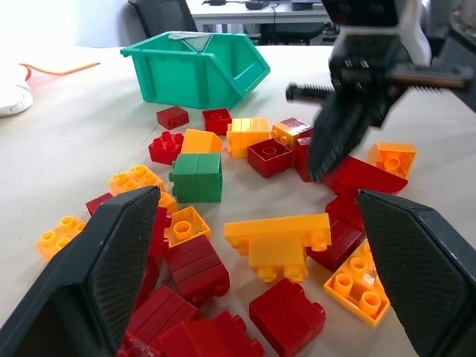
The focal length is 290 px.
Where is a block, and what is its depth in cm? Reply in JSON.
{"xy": [290, 320], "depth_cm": 15.2}
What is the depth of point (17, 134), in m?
0.39
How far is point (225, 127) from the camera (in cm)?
34.4
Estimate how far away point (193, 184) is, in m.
0.24
